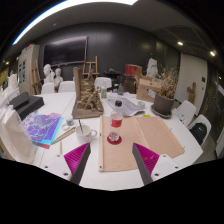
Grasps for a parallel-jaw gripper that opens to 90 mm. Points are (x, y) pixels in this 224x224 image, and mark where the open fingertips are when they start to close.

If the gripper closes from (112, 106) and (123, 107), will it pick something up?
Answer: Yes

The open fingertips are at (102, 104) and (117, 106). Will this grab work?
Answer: No

